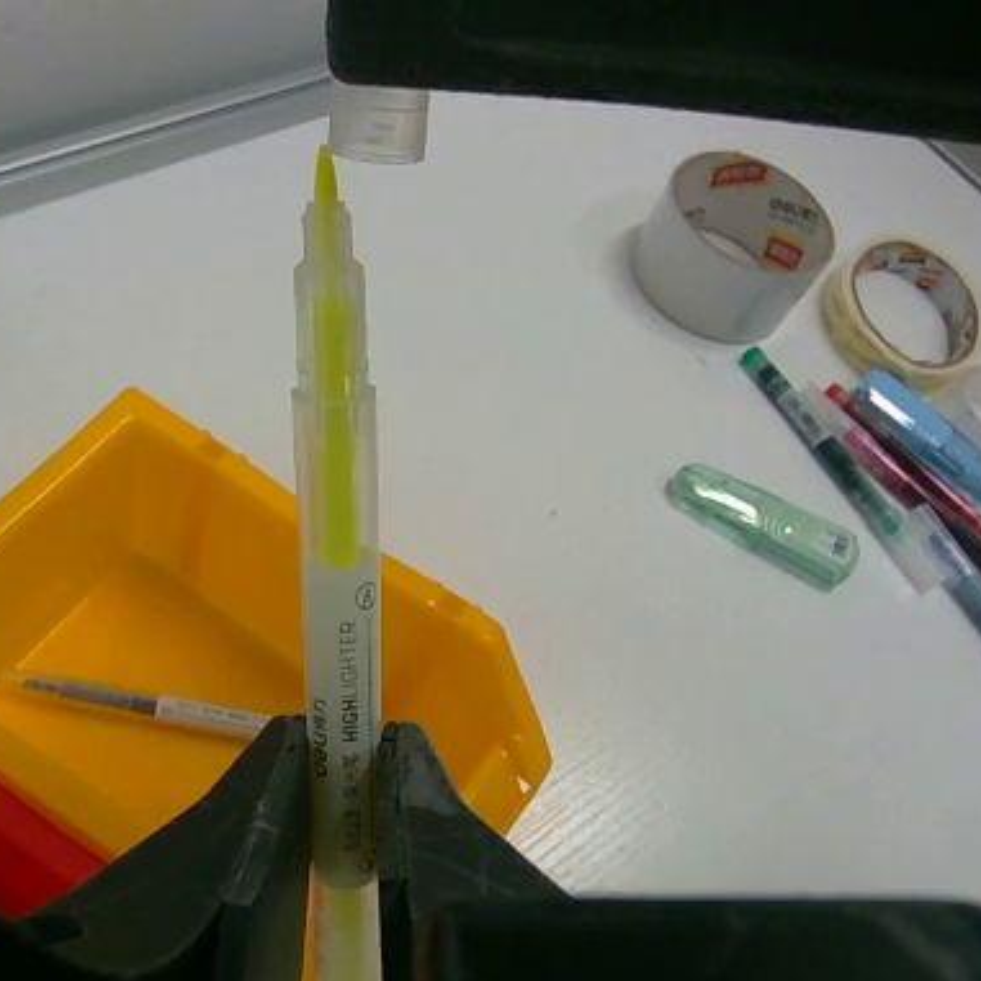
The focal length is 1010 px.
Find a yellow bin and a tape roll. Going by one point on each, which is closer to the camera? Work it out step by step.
Yellow bin: pixel (132, 567), depth: about 36.4 cm
Tape roll: pixel (727, 297), depth: about 46.6 cm
Comparison: 36.4 < 46.6
Closer to the camera: yellow bin
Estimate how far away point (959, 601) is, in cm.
44.4
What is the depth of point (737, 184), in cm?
49.6
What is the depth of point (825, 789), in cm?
38.8
